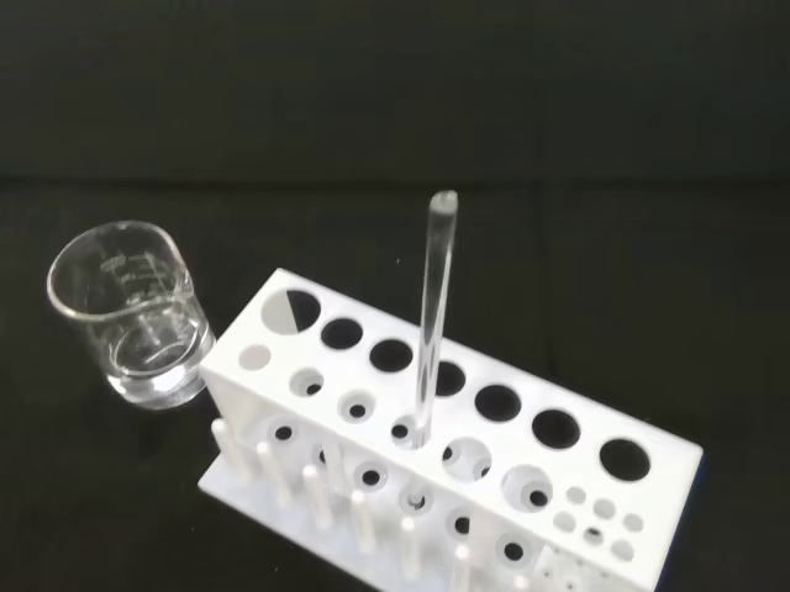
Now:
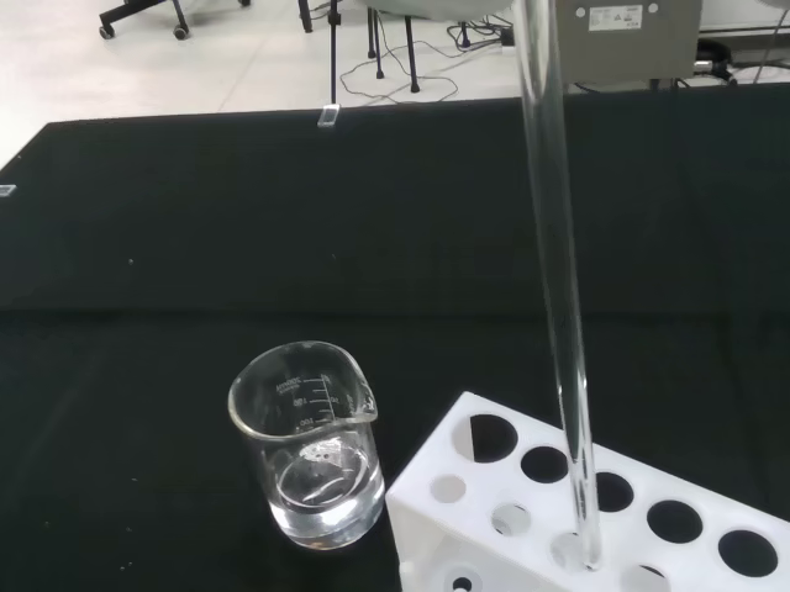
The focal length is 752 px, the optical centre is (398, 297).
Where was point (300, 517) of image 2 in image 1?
[134, 383]
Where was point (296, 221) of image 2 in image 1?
[133, 80]
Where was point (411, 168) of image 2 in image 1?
[254, 21]
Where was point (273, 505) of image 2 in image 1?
[107, 374]
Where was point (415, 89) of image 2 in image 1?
out of view
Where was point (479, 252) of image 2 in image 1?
[319, 117]
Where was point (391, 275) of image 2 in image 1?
[231, 141]
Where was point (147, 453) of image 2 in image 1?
out of view
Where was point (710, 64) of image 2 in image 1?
out of view
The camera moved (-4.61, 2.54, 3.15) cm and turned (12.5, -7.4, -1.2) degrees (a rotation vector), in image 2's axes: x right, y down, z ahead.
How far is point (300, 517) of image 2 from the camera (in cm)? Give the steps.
Same point in image 1: (134, 383)
Lens distortion: small
Without the rotation = (134, 383) rotated by (-12.5, 7.4, 1.2) degrees = (226, 545)
Parallax in x = 226 - 300 = -74 px
Pixels from centre = 226 - 398 = -172 px
Depth = (focal length × move right - pixels from centre × move ahead) / parallax = (752 × (-4.61) - (-172) × 3.15) / (-74) = (-3466.72 - (-541.8)) / (-74) = -2924.92 / (-74) = 39.5 cm
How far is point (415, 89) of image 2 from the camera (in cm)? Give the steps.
Same point in image 1: out of view, so can't triangulate
Depth ≈ 254.8 cm
